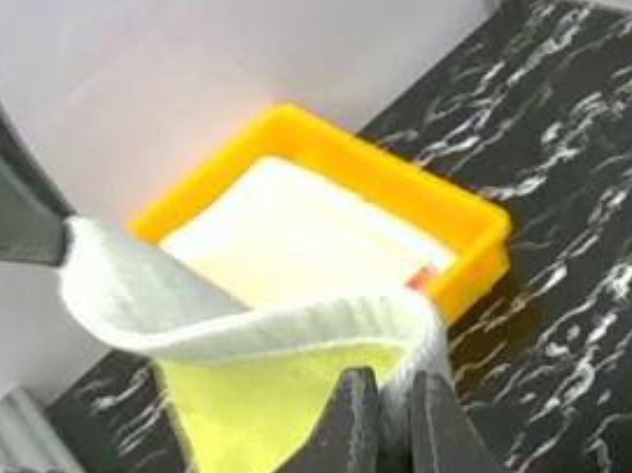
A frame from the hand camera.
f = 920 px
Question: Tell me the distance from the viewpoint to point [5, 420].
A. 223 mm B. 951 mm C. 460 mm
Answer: B

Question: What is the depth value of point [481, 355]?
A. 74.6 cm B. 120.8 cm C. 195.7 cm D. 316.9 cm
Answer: A

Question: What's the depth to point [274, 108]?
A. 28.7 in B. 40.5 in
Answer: B

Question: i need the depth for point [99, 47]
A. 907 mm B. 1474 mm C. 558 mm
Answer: A

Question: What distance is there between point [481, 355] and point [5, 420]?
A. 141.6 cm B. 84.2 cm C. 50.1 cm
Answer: C

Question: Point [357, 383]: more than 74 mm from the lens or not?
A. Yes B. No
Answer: A

